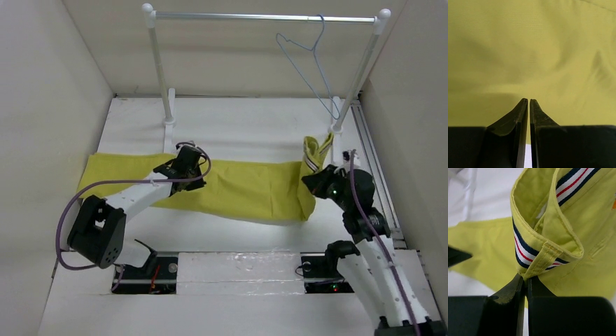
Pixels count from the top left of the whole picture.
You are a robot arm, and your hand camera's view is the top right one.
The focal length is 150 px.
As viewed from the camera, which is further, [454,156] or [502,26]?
[502,26]

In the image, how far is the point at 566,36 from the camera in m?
0.169

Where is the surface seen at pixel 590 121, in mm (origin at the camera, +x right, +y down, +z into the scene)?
(84, 53, 208)

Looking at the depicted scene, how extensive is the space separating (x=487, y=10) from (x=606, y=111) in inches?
7.92

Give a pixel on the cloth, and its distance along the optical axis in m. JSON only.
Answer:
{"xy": [525, 50], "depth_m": 0.161}

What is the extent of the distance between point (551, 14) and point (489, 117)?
0.452 ft

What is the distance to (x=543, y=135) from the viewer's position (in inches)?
1.33

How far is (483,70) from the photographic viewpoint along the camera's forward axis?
0.158 meters

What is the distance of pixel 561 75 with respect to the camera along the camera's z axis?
180mm

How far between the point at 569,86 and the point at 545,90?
0.104 ft

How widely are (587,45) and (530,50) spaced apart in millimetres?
71

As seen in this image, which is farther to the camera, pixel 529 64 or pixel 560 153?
pixel 529 64

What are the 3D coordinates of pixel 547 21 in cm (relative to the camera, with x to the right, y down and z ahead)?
(1.7, -6.8, 16.1)

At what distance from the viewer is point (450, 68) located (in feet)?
0.486

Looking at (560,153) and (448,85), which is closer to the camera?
(560,153)

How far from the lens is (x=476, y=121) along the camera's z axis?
0.171 meters

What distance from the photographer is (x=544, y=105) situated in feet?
0.610

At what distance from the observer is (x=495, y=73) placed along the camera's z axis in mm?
162
